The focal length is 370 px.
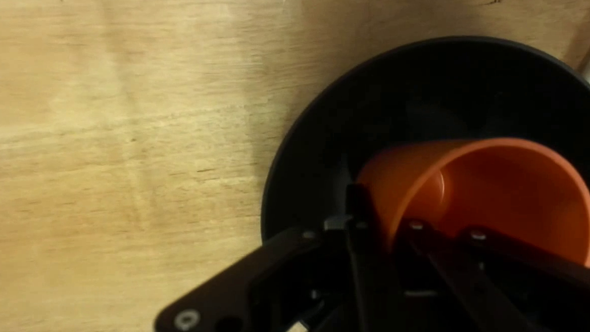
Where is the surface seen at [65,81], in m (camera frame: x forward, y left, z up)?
(0.230, 0.140, 0.051)

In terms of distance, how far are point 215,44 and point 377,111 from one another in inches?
4.14

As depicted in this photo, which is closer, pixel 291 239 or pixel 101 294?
pixel 291 239

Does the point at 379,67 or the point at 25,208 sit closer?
the point at 379,67

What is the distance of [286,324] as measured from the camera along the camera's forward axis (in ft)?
0.369

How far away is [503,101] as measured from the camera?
0.177 meters

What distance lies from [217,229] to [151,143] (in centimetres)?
7.1

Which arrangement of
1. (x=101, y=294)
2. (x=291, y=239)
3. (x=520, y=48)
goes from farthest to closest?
1. (x=101, y=294)
2. (x=520, y=48)
3. (x=291, y=239)

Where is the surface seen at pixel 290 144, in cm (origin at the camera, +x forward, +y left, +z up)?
(17.1, 0.2, 1.0)

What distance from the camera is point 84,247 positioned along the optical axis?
261mm

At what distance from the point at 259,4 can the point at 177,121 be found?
0.283 feet

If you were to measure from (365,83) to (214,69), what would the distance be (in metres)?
0.101

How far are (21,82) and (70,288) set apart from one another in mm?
146

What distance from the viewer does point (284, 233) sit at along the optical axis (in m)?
0.122

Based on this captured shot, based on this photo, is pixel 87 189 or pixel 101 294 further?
pixel 101 294

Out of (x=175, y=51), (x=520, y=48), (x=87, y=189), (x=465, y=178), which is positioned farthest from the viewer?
(x=87, y=189)

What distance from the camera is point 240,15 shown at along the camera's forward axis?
8.53 inches

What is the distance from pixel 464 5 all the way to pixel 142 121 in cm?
20.5

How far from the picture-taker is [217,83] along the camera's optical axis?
0.747 ft

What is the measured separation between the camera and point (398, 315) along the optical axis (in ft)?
0.252

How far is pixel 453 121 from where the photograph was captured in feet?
0.641

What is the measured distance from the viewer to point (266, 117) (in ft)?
0.763

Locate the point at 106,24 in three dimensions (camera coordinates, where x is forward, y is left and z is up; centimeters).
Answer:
(22.0, 11.0, 8.3)
